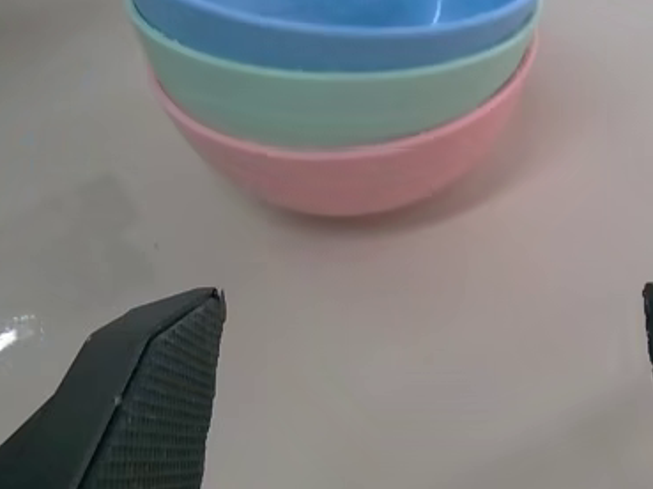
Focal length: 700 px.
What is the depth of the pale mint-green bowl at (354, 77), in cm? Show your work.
True size ≈ 10.6 cm
Opposite edges: (153, 69), (503, 84)
Size in pixels = √((503 - 153)² + (84 - 69)²) = 350 px
Depth = focal length · true size / size in pixels = 700 · 10.6 / 350 = 21.2 cm
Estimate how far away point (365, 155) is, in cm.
20.3
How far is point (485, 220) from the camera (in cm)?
25.0
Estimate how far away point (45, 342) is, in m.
0.224
